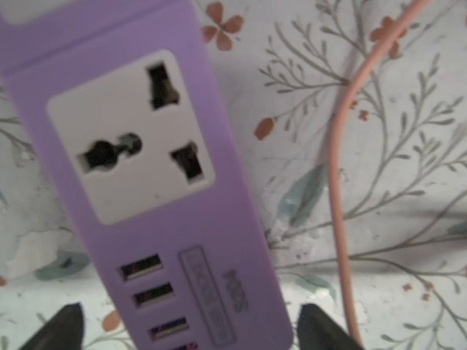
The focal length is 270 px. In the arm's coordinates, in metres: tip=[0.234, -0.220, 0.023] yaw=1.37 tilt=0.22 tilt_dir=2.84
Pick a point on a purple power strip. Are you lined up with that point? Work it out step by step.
Purple power strip: pixel (224, 327)
Where the gripper would land: (196, 317)
Gap right in the image: about 0.007 m
Gap up in the image: about 0.014 m, ignoring height (the point only appears below the landing spot because of the viewpoint)
Image right, in the arm's axes = (cos(yaw), sin(yaw)) = (cos(1.37), sin(1.37)) = (0.199, 0.980)
Image up, in the arm's axes = (-sin(yaw), cos(yaw)) = (-0.980, 0.199)
Move = gap right * image right + gap up * image up = 0.007 * (0.199, 0.980) + 0.014 * (-0.980, 0.199) = (-0.012, 0.010) m
New position = tip + move = (0.234, -0.220) + (-0.012, 0.010) = (0.222, -0.210) m
Length of the move = sqrt((-0.012)^2 + 0.010^2) = 0.016 m
Lined up (within 0.02 m)? 0.016 < 0.02, so yes
